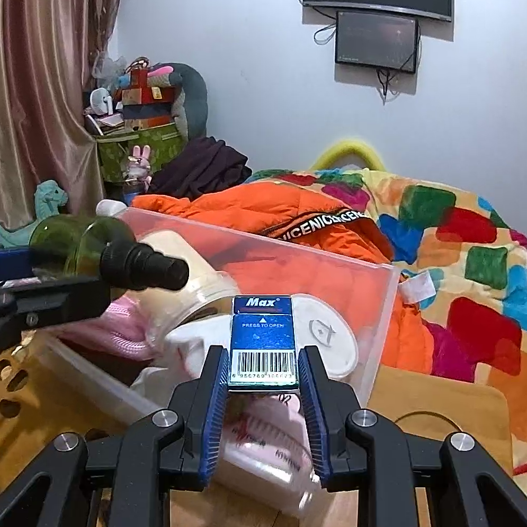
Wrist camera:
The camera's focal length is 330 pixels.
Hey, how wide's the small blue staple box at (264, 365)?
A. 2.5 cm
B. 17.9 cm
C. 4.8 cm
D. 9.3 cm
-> A.
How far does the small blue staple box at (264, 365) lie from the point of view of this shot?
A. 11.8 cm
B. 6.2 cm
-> A.
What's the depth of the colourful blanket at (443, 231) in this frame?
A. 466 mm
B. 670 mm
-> B.
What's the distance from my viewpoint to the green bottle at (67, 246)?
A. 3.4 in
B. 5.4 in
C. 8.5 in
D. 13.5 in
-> B.
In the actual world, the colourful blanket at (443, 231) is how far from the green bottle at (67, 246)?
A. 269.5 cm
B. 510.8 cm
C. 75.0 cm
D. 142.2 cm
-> C.
